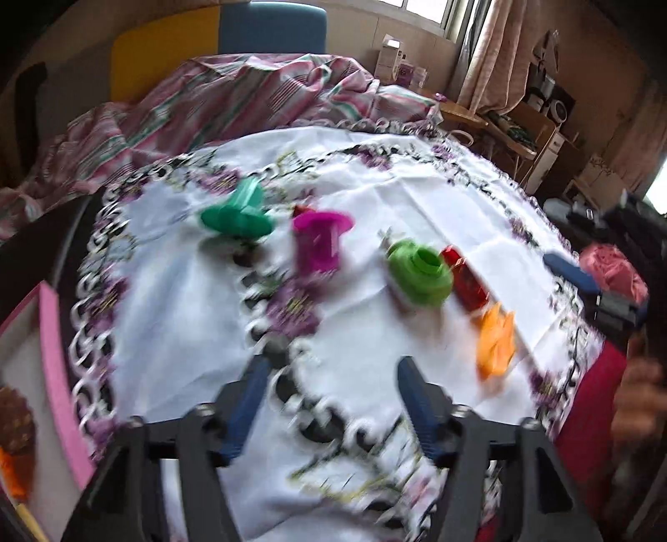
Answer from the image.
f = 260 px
From where the picture was taken, the white embroidered tablecloth located at column 417, row 200 is about 32 cm away.
Measured from the camera, point column 278, row 323 is 19 cm away.
The striped cloth located at column 208, row 96 has a depth from the camera of 39 cm.
From the lens, the red cylinder located at column 465, row 281 is about 23 cm away.
From the lens, point column 389, row 209 is about 30 cm away.
Looking at point column 428, row 124 and the magenta cup located at column 318, row 242, what sits nearer the lens is the magenta cup located at column 318, row 242.
Point column 498, row 131 is farther from the camera than point column 441, row 309 by 83 cm.
Point column 532, row 344 lies at roughly 22 cm from the camera.
